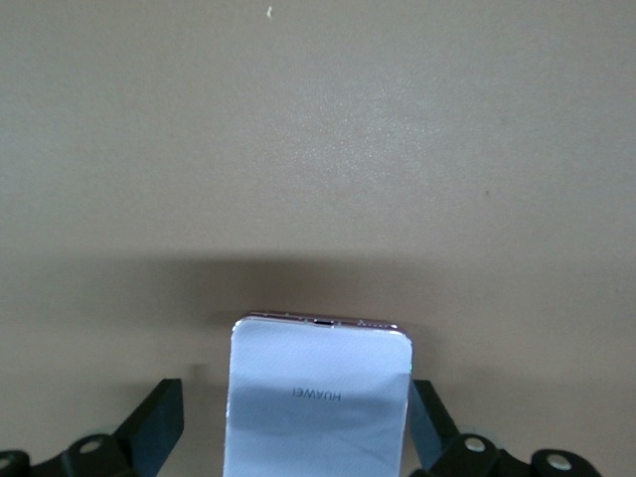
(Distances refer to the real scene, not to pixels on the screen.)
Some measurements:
Query: What's the as-the-crow-flies distance from the spot at (442,106) to the spot at (533,357)? Round it. Don't use digits.
Result: Twelve centimetres.
Query: How long would a straight line from the spot at (300,405) to the spot at (324,235) be? Round it. Don't use digits.
Result: Seven centimetres.
Query: distance from camera to the spot at (382,62)? Round it. Don't use digits.
Result: Sixteen centimetres.
Query: dist the spot at (330,280) to the spot at (28,138)? Round it. Don't use digits.
Result: Fourteen centimetres.
Query: Report the depth value at the spot at (28,138). Round it. Don't use digits.
Result: Sixteen centimetres.
Query: In this picture, how far from the camera is the spot at (533,357)? Round it. Don't use digits.
Result: Seventeen centimetres.
Query: What's the range from the camera to the spot at (330,280)? Round it. Don't use digits.
Result: Seventeen centimetres.
